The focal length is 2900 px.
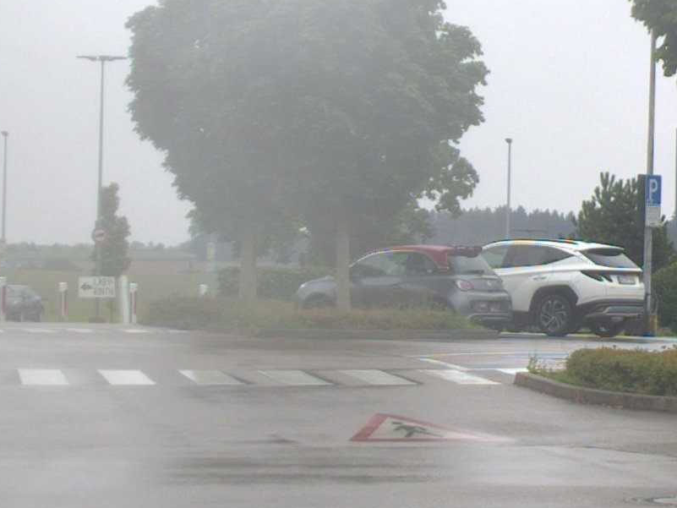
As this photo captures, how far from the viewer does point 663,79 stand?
80.6 ft

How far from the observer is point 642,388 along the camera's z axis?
24412mm

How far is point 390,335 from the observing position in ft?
138

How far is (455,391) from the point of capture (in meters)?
25.6

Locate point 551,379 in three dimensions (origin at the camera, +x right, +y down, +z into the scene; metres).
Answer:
(1.94, 1.13, 26.38)

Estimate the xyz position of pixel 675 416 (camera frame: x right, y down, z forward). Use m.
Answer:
(2.72, 1.30, 23.23)

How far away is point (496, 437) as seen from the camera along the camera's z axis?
21.1 meters

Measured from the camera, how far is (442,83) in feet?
143

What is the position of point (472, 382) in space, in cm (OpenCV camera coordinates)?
(124, 119, 2700)

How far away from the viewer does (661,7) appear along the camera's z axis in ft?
80.0

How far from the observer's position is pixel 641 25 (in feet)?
80.6

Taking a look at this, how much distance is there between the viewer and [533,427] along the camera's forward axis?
21.9 meters
